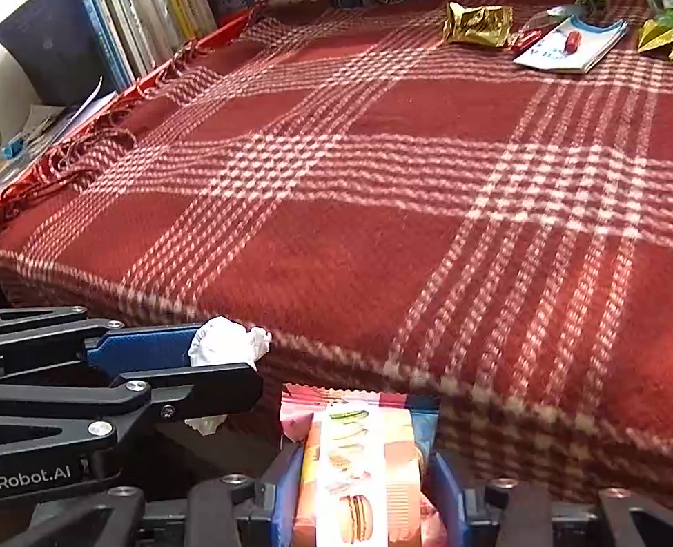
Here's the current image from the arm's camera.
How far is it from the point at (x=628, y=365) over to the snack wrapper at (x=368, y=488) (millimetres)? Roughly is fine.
102 millimetres
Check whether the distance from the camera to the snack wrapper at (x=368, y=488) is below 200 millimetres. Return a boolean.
true
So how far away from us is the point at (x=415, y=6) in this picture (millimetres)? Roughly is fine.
600 millimetres
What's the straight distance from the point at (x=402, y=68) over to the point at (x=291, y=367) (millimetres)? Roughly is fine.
293 millimetres
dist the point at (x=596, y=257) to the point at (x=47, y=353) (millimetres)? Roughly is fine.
232 millimetres
